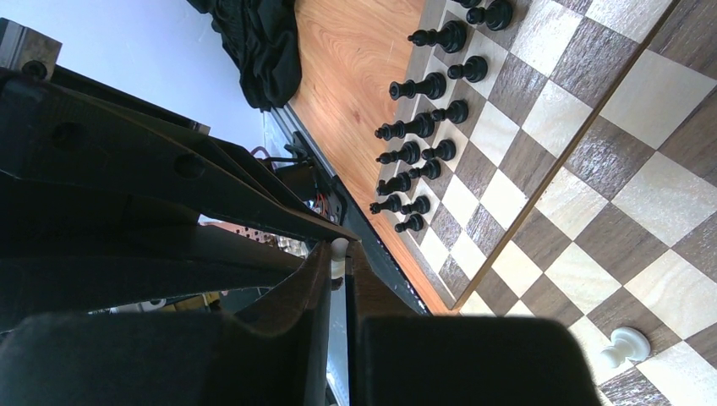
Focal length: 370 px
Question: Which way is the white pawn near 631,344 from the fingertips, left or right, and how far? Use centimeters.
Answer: Right: 13.9 centimeters.

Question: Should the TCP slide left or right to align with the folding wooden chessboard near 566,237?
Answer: Right.

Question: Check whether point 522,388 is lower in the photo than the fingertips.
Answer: Yes.

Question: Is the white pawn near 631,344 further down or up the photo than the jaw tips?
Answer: Down.

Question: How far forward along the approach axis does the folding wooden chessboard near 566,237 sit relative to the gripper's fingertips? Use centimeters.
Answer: 3.1 centimeters.

